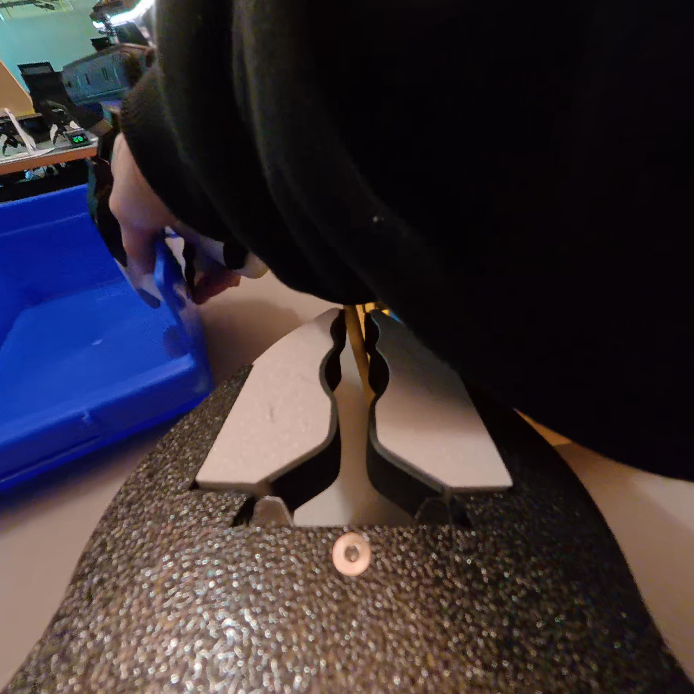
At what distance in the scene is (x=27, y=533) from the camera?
0.18 m

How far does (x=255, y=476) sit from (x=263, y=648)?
28 mm

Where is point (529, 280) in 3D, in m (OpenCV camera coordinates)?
(0.029, -0.011, 0.049)

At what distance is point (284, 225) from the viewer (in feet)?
0.30

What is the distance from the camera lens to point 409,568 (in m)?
0.05

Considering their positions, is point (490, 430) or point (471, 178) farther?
point (490, 430)

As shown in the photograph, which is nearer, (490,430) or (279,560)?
(279,560)

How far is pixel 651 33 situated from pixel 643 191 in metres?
0.01

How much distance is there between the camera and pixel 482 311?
55mm

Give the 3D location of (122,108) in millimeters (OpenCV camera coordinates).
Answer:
(-86, -92, 121)

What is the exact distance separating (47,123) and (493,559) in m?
2.37

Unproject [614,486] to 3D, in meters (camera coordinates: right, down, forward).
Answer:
(0.135, 0.070, 0.157)

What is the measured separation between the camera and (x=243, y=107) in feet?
0.27

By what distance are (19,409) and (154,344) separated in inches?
3.97

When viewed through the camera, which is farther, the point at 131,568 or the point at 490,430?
the point at 490,430

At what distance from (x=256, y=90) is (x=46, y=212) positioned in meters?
0.40

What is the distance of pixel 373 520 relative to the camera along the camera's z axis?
6.41 inches

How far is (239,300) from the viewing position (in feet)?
1.08

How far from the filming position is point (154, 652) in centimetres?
4.1

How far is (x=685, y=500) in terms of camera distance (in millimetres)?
148

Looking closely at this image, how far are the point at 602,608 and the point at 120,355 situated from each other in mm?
336
